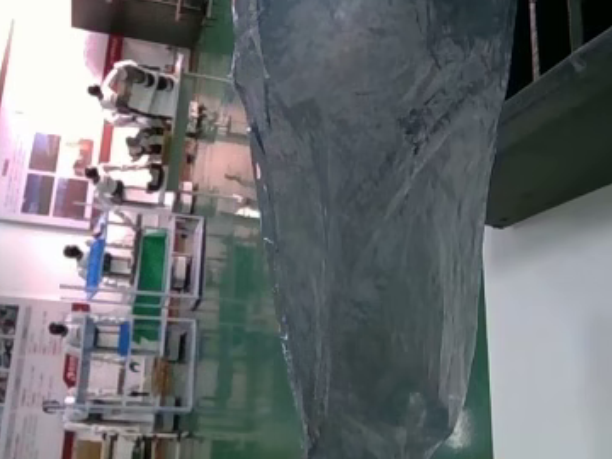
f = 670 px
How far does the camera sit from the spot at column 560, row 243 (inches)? About 22.8 in
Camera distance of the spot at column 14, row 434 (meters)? About 5.880 m
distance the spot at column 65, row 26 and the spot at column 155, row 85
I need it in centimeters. About 272.6 cm
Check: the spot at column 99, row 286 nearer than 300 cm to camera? No
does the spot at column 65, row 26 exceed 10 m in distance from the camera No
